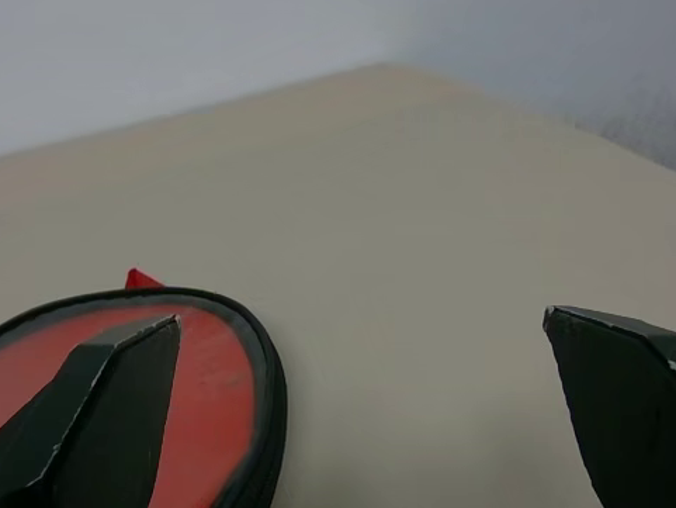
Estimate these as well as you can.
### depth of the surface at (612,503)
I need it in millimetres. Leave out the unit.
84

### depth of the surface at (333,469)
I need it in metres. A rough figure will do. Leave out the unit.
0.18

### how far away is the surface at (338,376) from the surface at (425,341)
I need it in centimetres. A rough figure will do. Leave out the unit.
4

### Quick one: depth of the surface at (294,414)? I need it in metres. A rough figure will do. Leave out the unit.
0.21

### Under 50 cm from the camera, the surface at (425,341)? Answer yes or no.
Yes

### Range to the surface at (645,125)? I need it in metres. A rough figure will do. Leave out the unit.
0.85

